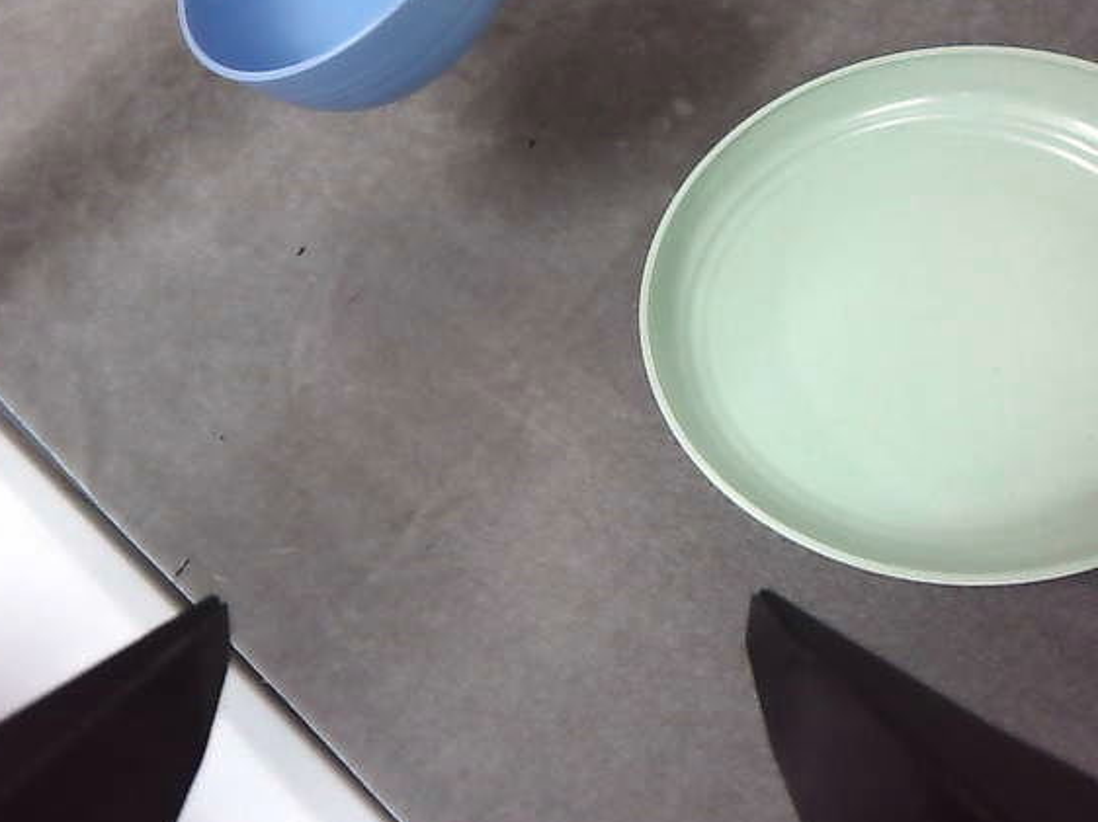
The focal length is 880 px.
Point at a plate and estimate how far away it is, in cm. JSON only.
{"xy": [903, 307], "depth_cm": 32.1}
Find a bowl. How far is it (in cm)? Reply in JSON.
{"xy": [337, 14], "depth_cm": 36.1}
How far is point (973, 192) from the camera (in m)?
0.327
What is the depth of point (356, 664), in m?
0.342
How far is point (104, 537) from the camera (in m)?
0.402
